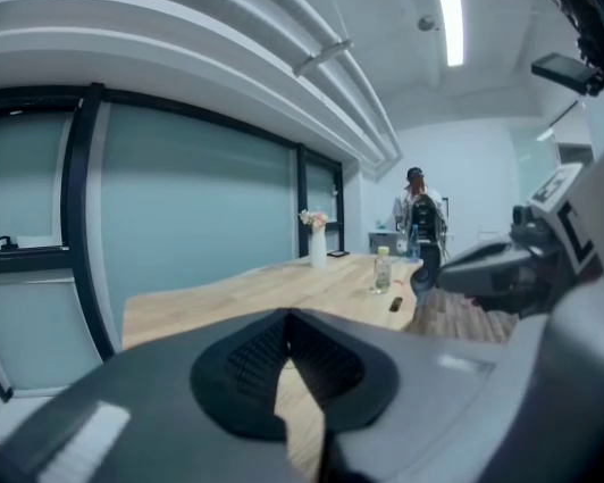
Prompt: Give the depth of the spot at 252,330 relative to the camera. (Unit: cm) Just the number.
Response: 8

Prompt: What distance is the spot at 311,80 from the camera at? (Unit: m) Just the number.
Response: 0.94

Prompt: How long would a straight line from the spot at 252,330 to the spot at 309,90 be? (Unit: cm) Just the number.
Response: 164

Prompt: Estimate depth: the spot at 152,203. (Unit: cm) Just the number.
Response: 77

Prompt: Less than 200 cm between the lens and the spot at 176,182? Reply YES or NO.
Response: YES

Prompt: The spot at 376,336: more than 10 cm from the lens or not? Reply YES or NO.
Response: NO

